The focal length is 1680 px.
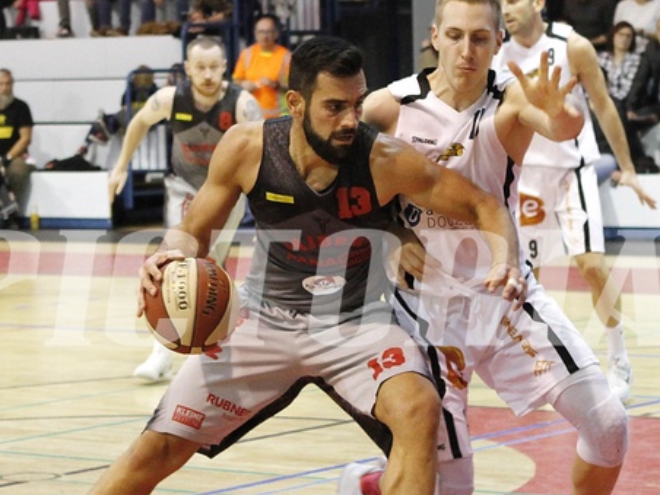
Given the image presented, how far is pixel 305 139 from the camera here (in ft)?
16.4

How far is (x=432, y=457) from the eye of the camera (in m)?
4.78

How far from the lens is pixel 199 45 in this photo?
9.89 meters

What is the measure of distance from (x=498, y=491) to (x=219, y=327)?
2203 mm

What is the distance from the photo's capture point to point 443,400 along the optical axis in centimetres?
520

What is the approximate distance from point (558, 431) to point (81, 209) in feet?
42.7

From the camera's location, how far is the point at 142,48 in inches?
848

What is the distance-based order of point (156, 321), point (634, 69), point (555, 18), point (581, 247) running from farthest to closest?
point (555, 18) > point (634, 69) > point (581, 247) > point (156, 321)

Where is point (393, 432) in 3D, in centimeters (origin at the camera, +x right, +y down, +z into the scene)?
(18, 54, 484)

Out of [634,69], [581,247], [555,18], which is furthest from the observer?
[555,18]

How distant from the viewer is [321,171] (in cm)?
502

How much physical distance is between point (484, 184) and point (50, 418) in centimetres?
375

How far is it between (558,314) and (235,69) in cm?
1425

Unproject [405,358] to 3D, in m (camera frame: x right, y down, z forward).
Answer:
(0.22, 0.33, 4.92)

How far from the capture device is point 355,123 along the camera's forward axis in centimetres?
493

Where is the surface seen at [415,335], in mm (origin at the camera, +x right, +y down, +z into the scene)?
(267, 274, 5237)

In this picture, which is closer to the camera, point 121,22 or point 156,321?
point 156,321

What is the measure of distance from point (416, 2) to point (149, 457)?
16926 millimetres

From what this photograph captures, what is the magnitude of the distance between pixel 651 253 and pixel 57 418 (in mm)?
8798

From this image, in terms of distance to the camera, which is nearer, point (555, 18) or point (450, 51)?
point (450, 51)

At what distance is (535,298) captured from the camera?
5394mm

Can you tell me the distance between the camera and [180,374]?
5039mm

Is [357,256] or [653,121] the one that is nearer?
[357,256]
